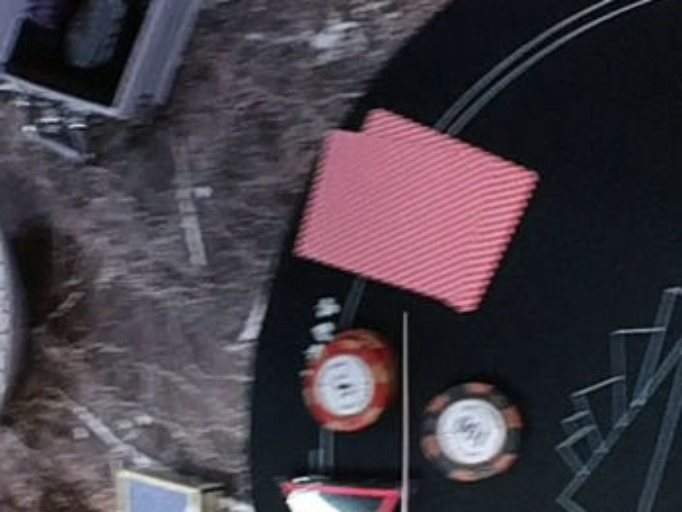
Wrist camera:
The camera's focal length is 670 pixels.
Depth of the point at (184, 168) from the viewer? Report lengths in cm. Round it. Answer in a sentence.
The range from the camera to the point at (184, 168) is 38 centimetres.

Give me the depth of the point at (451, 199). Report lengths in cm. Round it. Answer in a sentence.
The z-distance from the camera to the point at (451, 199) is 28 centimetres.

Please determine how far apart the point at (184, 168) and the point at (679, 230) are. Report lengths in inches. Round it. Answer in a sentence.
The distance of the point at (184, 168) from the point at (679, 230) is about 11 inches.

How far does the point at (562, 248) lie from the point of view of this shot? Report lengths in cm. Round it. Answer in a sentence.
The z-distance from the camera to the point at (562, 248) is 25 centimetres.

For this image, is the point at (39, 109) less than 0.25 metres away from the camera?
no

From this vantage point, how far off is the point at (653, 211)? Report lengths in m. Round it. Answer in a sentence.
The distance between the lens and the point at (653, 211) is 0.23 metres.

